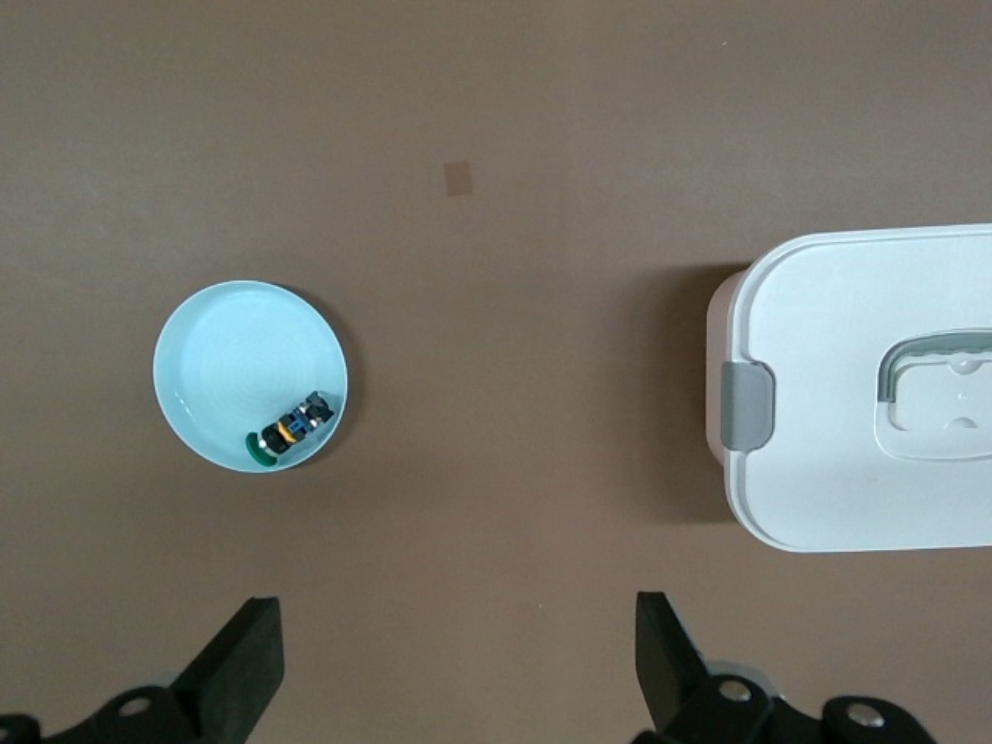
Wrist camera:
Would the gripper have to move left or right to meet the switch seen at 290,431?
Left
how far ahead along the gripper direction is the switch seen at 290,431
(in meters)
About 0.389 meters
